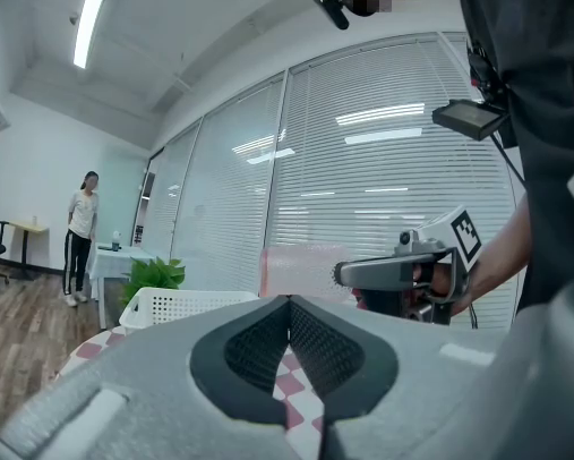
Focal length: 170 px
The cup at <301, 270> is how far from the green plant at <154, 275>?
~0.549 metres
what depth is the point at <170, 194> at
Depth: 1.663 metres.
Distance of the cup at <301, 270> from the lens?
Its depth is about 0.185 metres.
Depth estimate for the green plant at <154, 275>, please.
It's 0.482 metres away.
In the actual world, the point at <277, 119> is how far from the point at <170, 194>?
About 1.459 metres.
